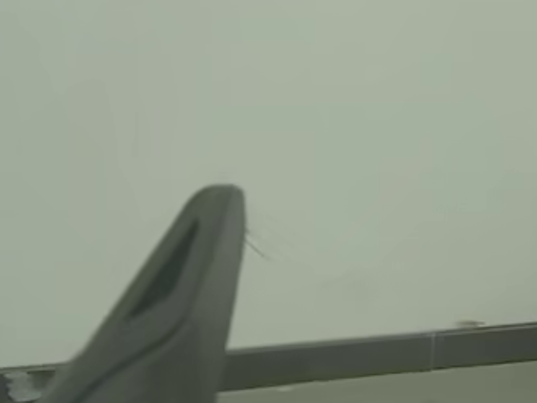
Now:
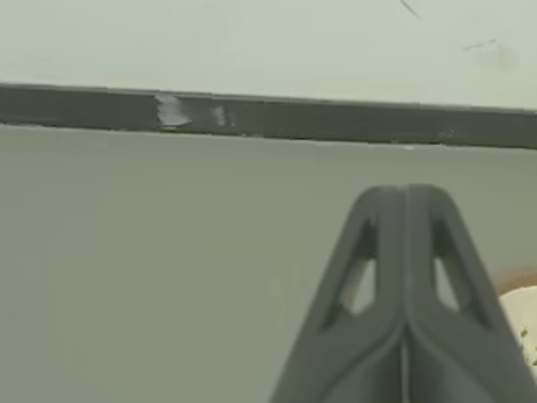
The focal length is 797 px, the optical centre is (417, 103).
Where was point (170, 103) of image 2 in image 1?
[21, 379]
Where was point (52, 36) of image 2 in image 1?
out of view
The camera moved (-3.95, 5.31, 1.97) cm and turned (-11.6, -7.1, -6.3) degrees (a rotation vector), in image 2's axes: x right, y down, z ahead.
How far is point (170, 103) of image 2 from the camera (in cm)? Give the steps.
Match in image 1: (21, 379)
Lens distortion: small
With the camera's turn undone = (21, 379) rotated by (11.6, 7.1, 6.3) degrees = (134, 164)
Disparity in y = 164 − 103 = 61 px
Pixels from centre = 164 − 103 = 61 px
Depth = (focal length × move down − pixels from centre × move ahead) / disparity = (797 × 5.31 − 61 × 1.97) / 61 = (4232.07 − 120.17) / 61 = 4111.9 / 61 = 67.4 cm
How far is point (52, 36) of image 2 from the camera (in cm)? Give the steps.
Match in image 1: out of view, so can't triangulate
Estimated depth ≈ 65.5 cm
